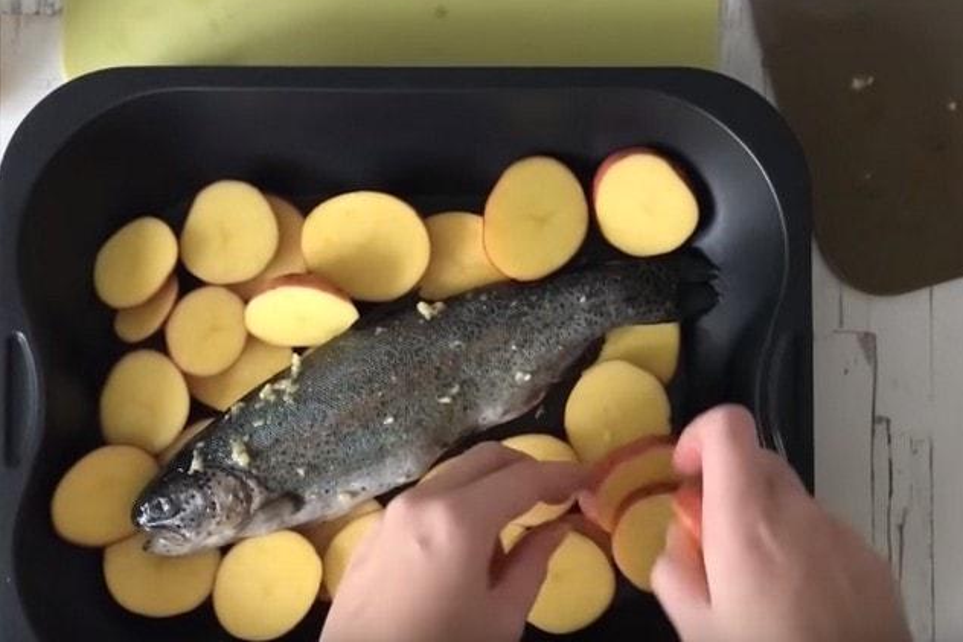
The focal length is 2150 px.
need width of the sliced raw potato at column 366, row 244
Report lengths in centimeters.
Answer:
My estimate is 5.2 cm.
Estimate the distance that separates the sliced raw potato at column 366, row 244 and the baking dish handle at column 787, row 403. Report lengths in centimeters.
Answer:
Looks like 21.4 cm.
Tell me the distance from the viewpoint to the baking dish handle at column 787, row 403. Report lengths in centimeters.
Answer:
Depth: 98.6 cm.
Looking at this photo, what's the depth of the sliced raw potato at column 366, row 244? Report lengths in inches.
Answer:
40.8 in from the camera.
